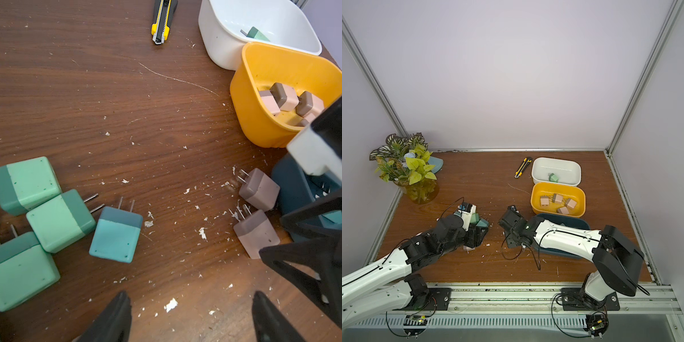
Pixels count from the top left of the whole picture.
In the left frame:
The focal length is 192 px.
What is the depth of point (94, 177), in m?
0.23
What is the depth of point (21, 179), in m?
0.18
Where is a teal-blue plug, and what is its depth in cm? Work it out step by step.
Pixel: (116, 233)
Opposite edges: (97, 223), (138, 235)
Apparent size = sqrt((138 - 97)^2 + (235 - 223)^2) = 43 px
Physical size ≈ 4.1 cm
Distance = focal length * physical size / apparent size = 192 * 4.1 / 43 = 18.3 cm
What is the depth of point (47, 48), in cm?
26.6
